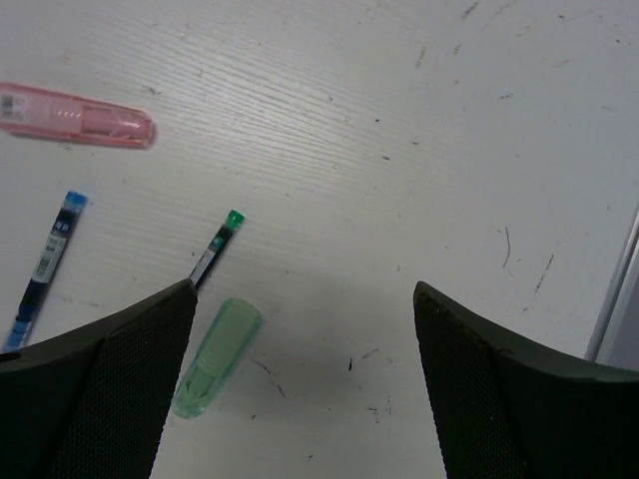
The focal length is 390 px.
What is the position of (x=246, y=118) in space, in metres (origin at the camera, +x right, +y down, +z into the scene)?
(-0.046, -0.080, 0.245)

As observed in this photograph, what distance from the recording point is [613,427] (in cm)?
5.2

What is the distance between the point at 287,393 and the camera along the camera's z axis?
26.9 centimetres

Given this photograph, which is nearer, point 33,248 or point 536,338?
point 33,248

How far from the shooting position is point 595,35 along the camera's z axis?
264mm

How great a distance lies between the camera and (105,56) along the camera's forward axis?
23.1cm

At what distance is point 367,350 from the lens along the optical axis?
272mm

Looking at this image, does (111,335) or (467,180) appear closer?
(111,335)

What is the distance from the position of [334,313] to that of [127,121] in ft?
0.58

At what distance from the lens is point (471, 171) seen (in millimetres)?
266

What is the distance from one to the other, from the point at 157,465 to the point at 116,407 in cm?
21.5

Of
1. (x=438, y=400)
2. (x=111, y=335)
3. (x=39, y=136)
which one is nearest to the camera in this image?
(x=111, y=335)

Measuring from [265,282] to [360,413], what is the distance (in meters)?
0.12

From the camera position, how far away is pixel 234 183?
248 millimetres

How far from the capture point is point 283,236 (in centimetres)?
25.6

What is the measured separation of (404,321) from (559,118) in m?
0.18

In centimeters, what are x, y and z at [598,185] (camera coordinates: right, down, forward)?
(20.0, -4.3, 27.8)

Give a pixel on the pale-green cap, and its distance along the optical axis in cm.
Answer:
(215, 357), 24.8 cm
